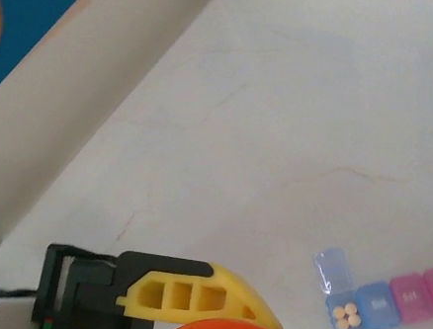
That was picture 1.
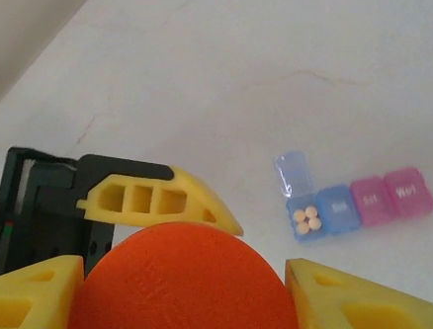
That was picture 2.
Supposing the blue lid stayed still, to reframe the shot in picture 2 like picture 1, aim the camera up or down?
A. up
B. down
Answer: A
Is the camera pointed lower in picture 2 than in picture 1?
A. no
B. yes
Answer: B
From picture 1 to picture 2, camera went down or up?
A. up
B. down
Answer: B
